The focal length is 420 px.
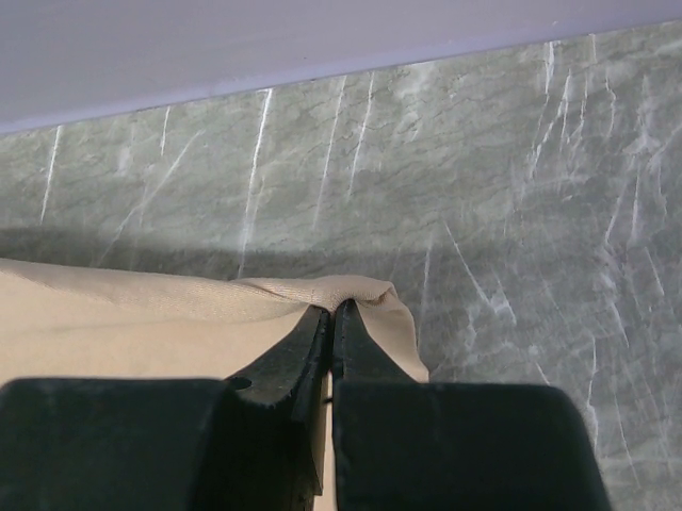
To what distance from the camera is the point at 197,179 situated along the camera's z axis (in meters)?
0.262

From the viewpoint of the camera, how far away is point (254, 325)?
9.14 inches

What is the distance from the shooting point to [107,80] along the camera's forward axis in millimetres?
269

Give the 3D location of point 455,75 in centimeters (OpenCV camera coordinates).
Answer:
(6.0, -10.1, 23.5)

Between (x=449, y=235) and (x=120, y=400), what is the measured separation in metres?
0.218

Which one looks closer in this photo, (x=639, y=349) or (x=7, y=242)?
(x=639, y=349)

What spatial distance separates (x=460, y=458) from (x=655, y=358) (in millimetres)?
247

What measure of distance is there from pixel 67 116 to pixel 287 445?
0.306 metres

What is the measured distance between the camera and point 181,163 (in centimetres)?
26.4

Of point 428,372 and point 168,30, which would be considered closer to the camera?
point 428,372

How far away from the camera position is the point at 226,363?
243mm

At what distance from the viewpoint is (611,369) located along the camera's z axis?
223 millimetres

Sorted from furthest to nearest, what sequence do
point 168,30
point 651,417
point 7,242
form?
point 7,242 > point 168,30 > point 651,417

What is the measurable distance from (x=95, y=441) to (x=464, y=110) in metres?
0.239

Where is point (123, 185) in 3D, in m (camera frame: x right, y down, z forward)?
(-0.147, -0.044, 0.271)

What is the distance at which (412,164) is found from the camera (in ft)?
0.786

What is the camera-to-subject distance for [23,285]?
0.258m

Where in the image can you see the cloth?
(319, 290)
